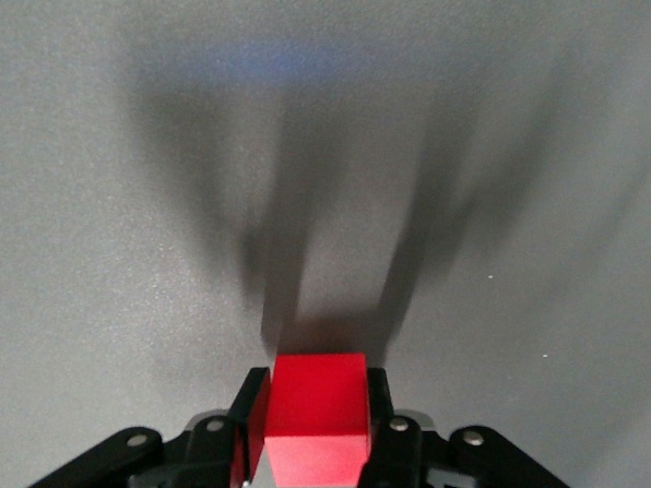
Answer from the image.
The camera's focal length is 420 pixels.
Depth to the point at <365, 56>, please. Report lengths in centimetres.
11.2
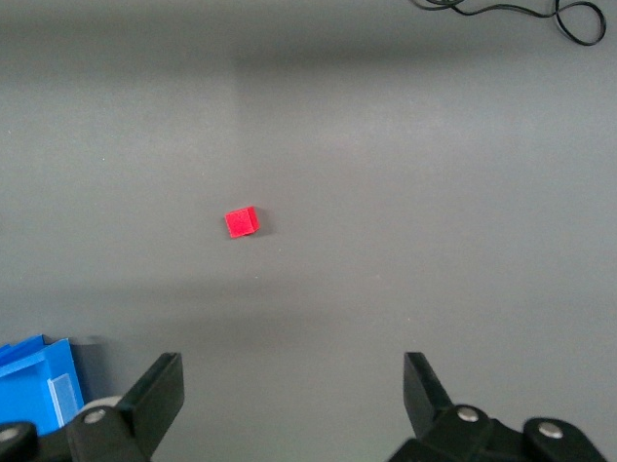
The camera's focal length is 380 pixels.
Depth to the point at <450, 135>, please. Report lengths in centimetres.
55.4
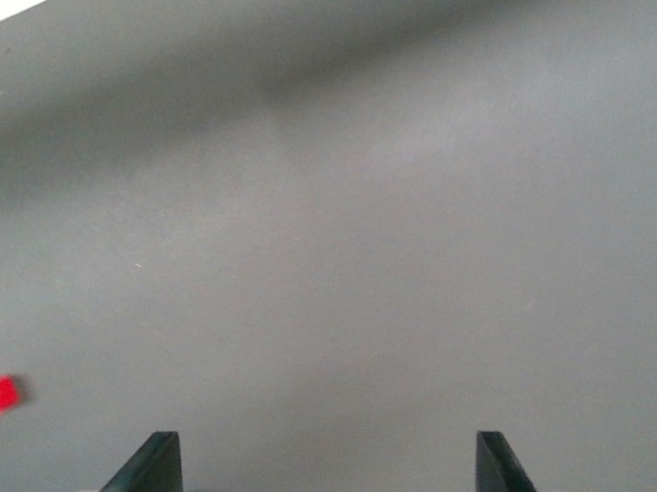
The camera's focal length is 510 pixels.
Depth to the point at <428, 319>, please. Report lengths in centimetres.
57.2
